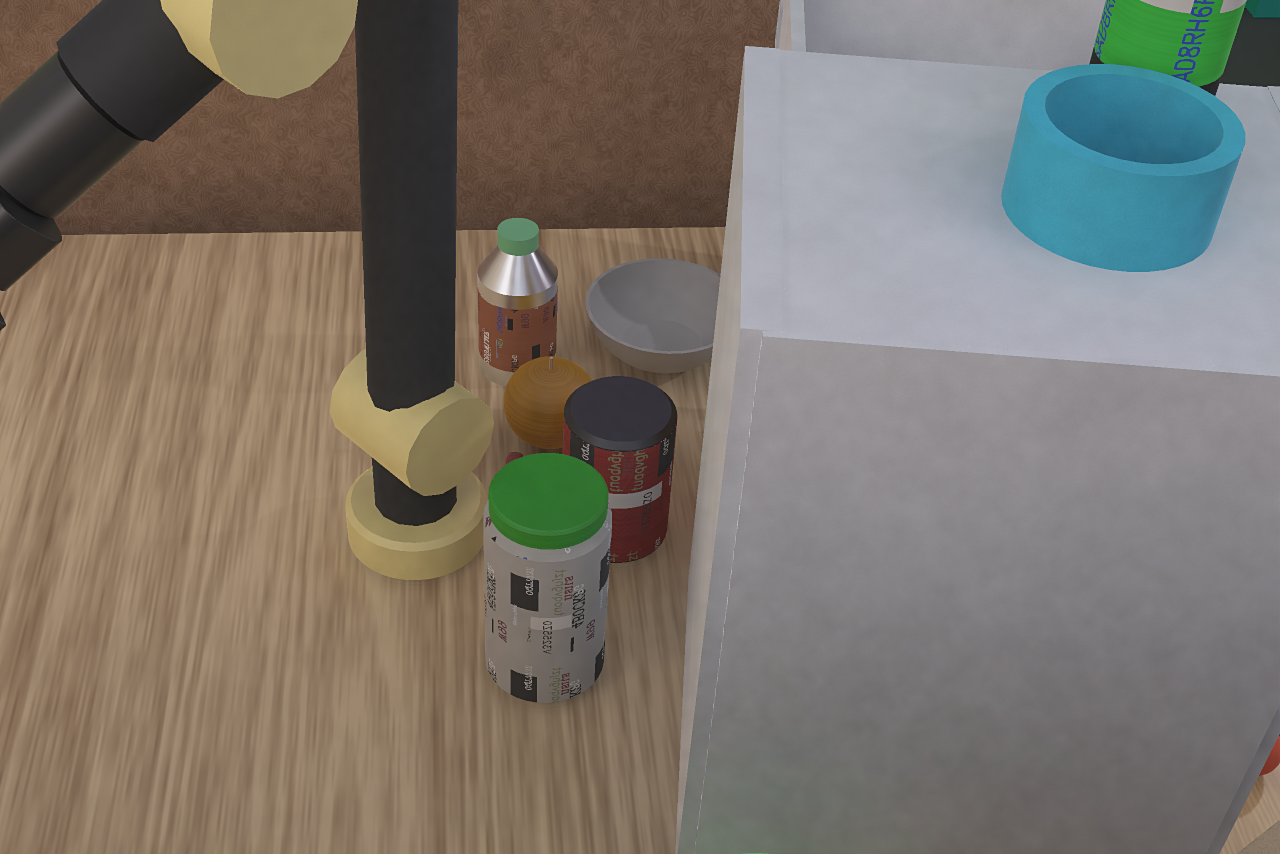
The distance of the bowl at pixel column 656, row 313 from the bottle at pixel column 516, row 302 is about 15.8 cm.
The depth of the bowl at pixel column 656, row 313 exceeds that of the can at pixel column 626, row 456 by 27.0 cm.
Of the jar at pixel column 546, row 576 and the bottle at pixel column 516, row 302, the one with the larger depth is the bottle.
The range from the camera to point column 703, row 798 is 83.7 cm.
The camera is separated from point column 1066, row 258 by 69.0 cm.
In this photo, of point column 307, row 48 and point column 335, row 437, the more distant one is point column 335, row 437.
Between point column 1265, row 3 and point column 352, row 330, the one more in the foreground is point column 352, row 330.
